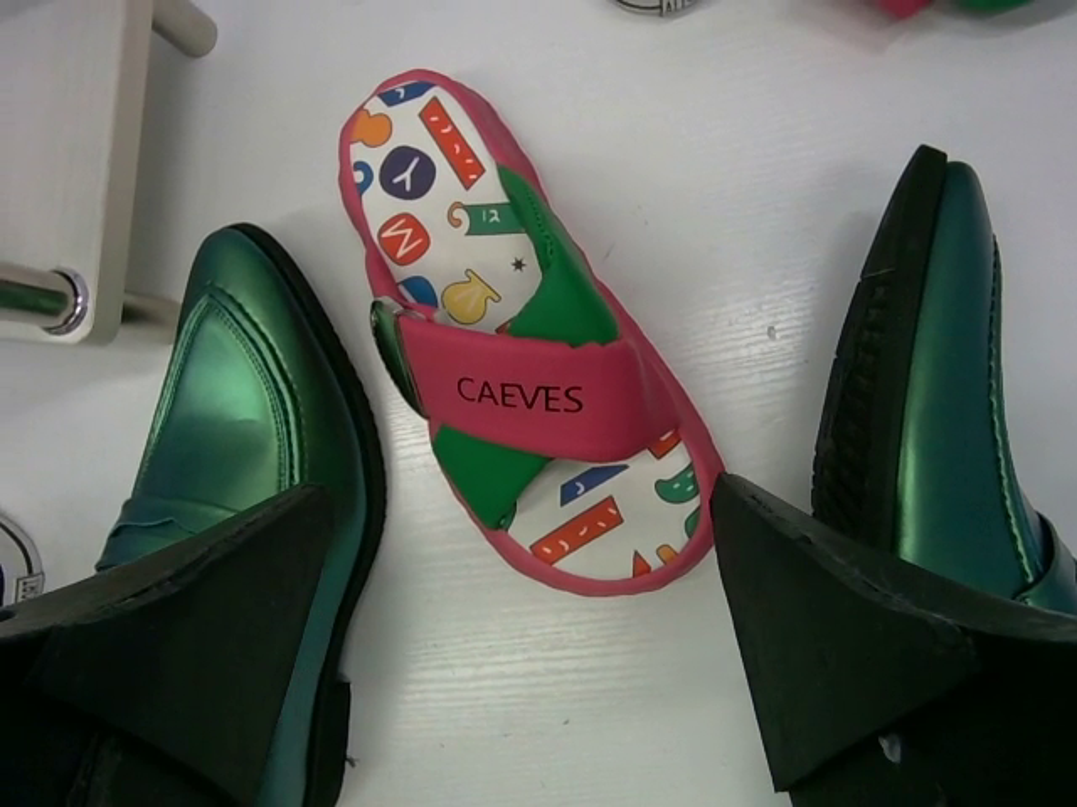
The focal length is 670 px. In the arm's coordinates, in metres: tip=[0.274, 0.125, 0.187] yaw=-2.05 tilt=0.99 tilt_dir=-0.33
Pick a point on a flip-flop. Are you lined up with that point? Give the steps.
Flip-flop: pixel (574, 449)
Going straight down, the gripper lands at: (601, 485)
Error right in the picture ≈ -0.002 m
Error up in the picture ≈ 0.012 m
Picture right, in the arm's axes = (cos(yaw), sin(yaw)) = (cos(-2.05), sin(-2.05)) = (-0.461, -0.887)
Picture up, in the arm's axes = (-sin(yaw), cos(yaw)) = (0.887, -0.461)
Move = error right * picture right + error up * picture up = -0.002 * (-0.461, -0.887) + 0.012 * (0.887, -0.461) = (0.012, -0.004) m
New position = tip + move = (0.274, 0.125) + (0.012, -0.004) = (0.286, 0.121) m
Distance to move = sqrt(0.012^2 + (-0.004)^2) = 0.013 m
Lined up (within 0.02 m)? 0.013 < 0.02, so yes
